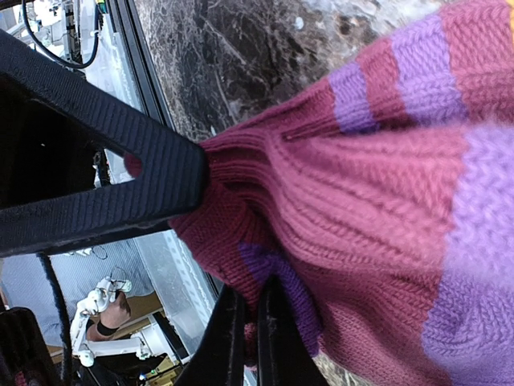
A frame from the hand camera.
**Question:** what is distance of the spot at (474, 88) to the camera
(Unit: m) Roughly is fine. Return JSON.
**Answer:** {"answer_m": 0.03}

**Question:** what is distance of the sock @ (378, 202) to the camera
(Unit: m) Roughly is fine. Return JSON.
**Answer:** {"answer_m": 0.05}

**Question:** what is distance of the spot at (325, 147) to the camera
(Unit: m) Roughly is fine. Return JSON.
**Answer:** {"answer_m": 0.06}

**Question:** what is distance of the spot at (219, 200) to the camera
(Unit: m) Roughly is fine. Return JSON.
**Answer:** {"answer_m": 0.08}

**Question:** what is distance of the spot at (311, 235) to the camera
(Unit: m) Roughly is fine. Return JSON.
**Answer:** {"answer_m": 0.06}

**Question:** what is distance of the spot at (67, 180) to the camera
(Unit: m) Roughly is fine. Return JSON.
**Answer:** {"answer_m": 0.09}

